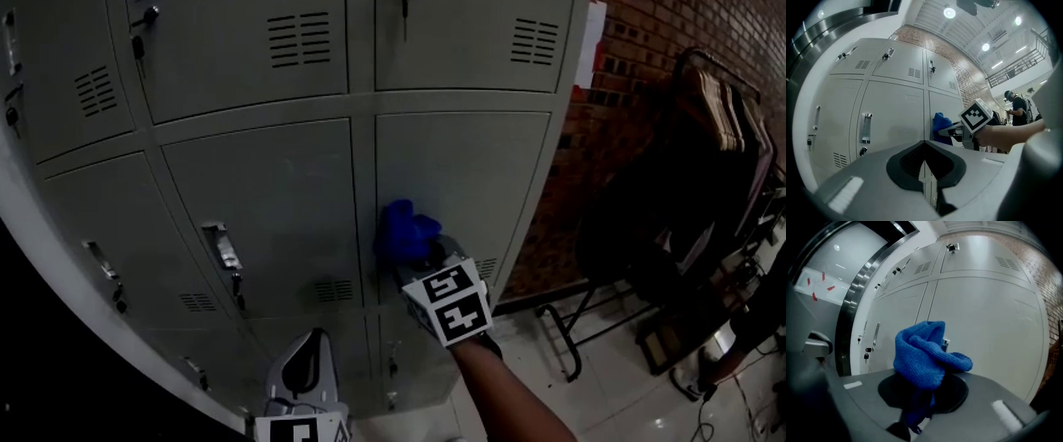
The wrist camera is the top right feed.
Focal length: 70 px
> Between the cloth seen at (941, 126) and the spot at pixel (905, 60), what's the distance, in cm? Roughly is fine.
Looks like 43 centimetres.
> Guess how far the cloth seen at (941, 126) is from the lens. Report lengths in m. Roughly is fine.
Maybe 0.24 metres.
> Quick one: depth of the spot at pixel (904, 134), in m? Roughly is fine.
Estimated at 0.23 metres.
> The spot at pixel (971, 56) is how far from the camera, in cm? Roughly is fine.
Around 304 centimetres.
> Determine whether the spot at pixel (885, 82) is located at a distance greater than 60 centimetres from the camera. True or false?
False.
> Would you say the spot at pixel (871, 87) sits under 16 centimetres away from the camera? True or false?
False.
